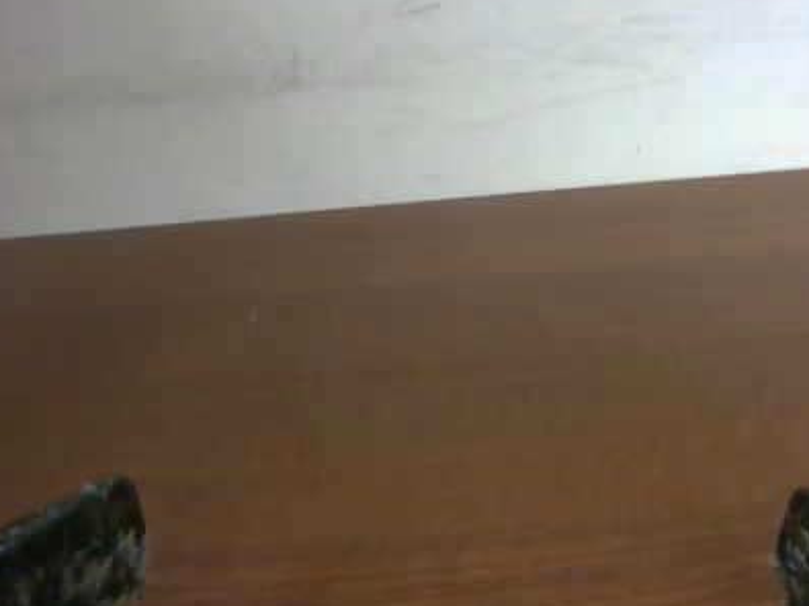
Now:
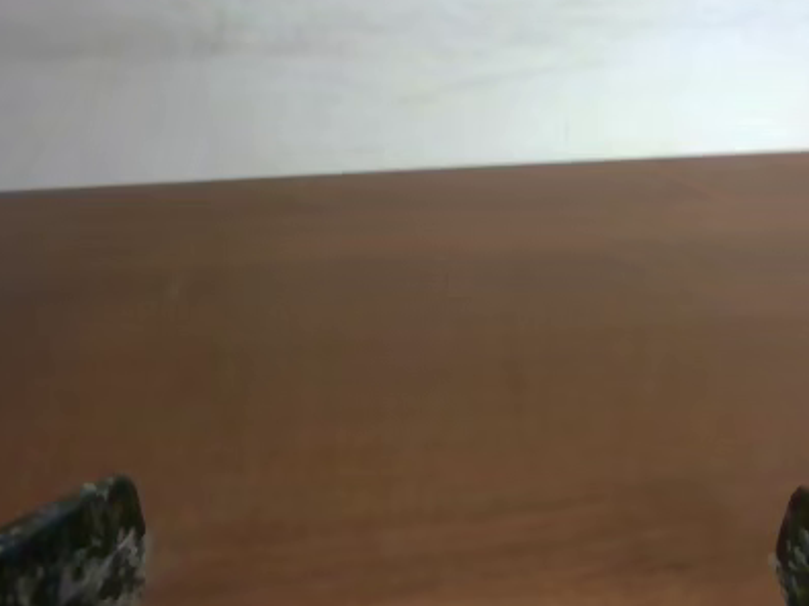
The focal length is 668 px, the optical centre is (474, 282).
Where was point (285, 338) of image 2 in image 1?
[363, 362]
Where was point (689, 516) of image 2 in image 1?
hidden
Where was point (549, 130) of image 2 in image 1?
[622, 150]
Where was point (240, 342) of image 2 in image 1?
[319, 366]
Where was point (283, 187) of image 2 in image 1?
[357, 217]
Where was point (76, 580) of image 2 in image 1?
on the gripper
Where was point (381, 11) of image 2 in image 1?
[451, 40]
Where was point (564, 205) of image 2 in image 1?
[641, 225]
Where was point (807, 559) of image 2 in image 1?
on the gripper
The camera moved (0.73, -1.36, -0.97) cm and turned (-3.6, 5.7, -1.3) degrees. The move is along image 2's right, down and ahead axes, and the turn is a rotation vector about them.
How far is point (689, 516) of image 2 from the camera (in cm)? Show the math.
In image 1: hidden, so can't triangulate
Depth ~ 30.6 cm
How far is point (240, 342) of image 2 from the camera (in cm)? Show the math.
In image 1: (319, 366)
Lens distortion: small
With the camera's turn undone = (319, 366) rotated by (3.6, -5.7, 1.3) degrees = (247, 321)
Disparity in y = 321 - 342 = -21 px
Pixels from centre = 321 - 282 = 39 px
Depth = (focal length * move down - pixels from centre * move ahead) / disparity = (668 * (-1.36) - 39 * (-0.97)) / (-21) = (-908.48 - (-37.83)) / (-21) = -870.65 / (-21) = 41.5 cm
